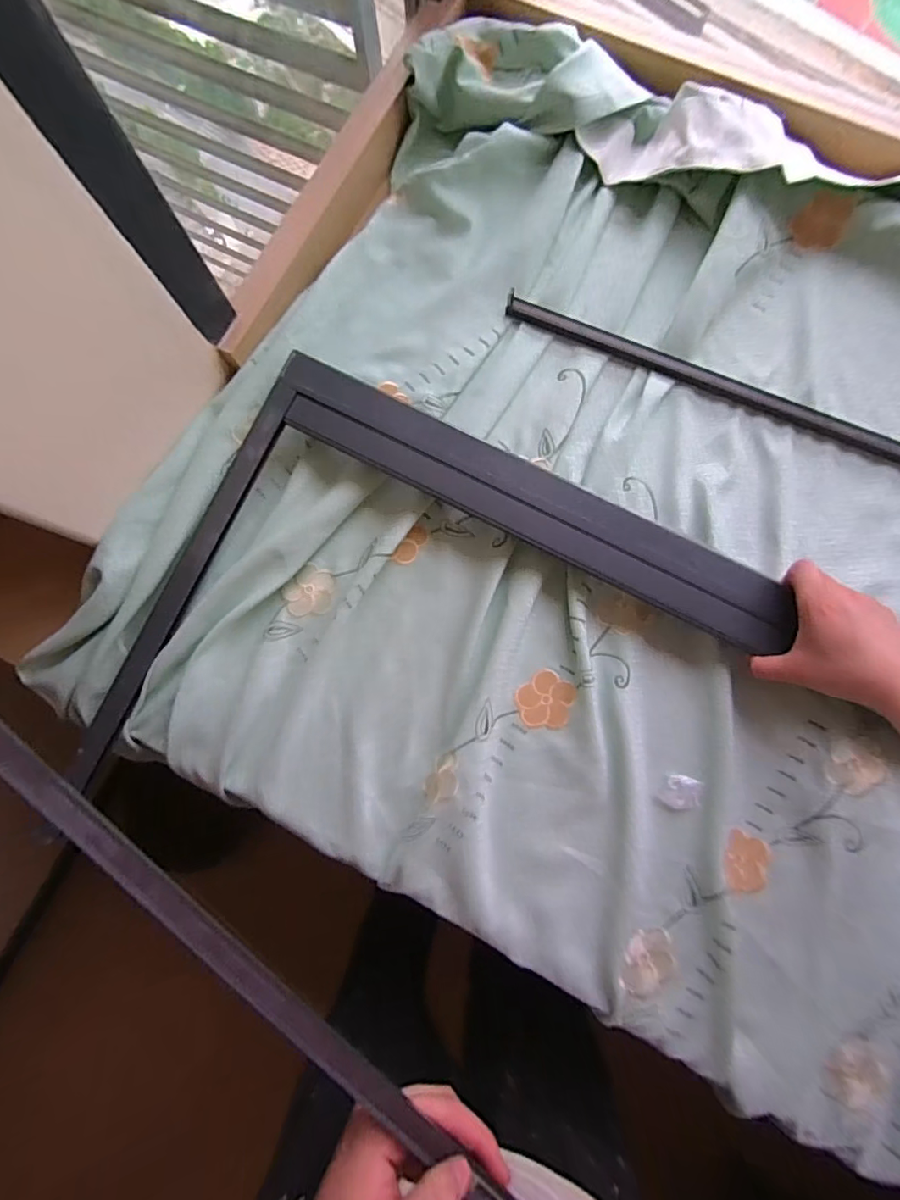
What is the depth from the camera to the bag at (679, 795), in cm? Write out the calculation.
Edges: (656, 794), (702, 794)
Physical span across the view ≈ 4.5 cm
Span in the image = 702 - 656 = 46 px
Focal length ≈ 500 px
Depth = focal length · physical span / span in the image = 500 · 4.5 / 46 = 48.9 cm
